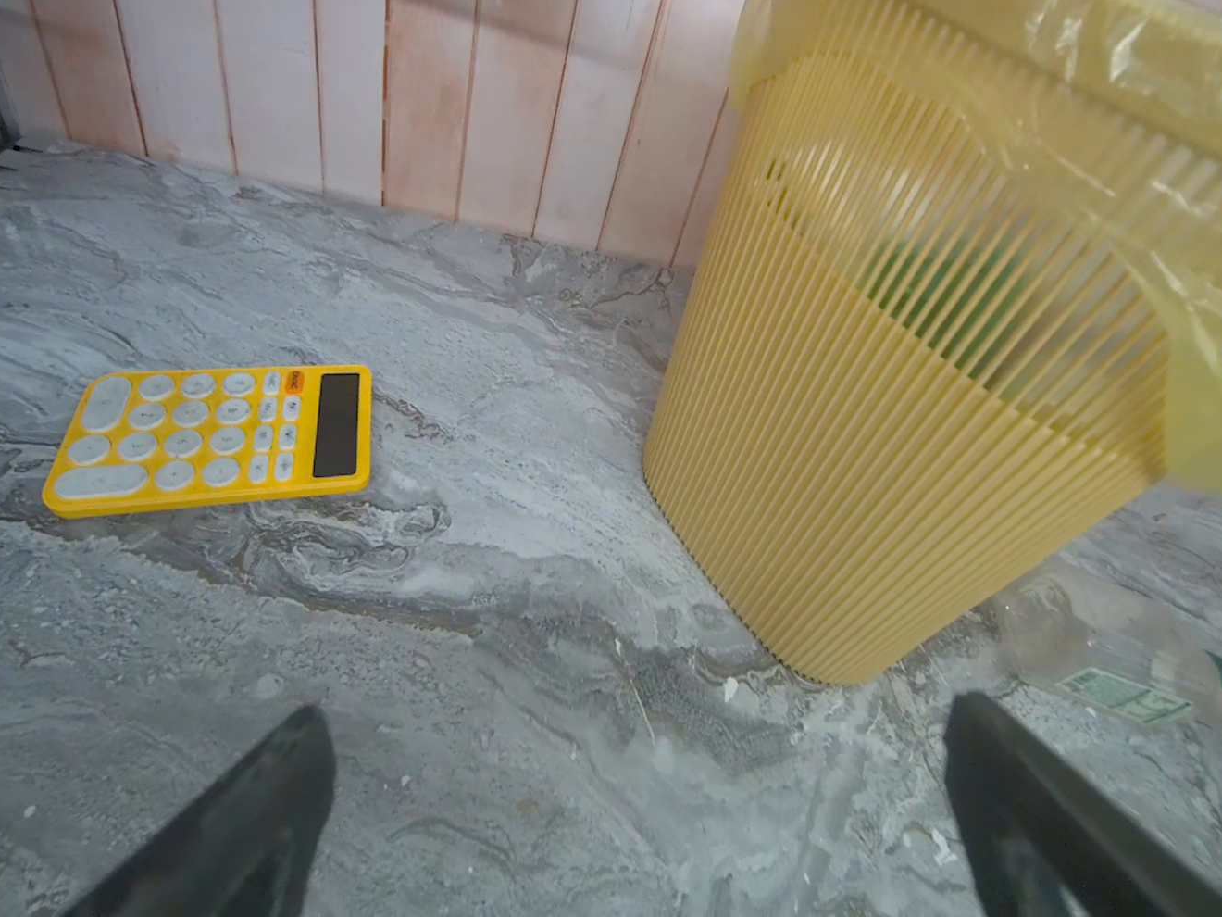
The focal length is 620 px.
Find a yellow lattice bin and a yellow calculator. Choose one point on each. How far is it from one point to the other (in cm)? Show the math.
Yellow lattice bin: pixel (993, 258), depth ≈ 19.0 cm
Yellow calculator: pixel (179, 436), depth ≈ 31.7 cm
Offset across the image ≈ 34.8 cm
Depth offset = 31.7 − 19.0 = 12.7 cm
Straight-line distance = √(offset across the image² + depth offset²) = √(34.8² + 12.7²) = 37.0 cm
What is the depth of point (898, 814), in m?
0.299
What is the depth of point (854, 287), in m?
0.229
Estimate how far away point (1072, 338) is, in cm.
18.3
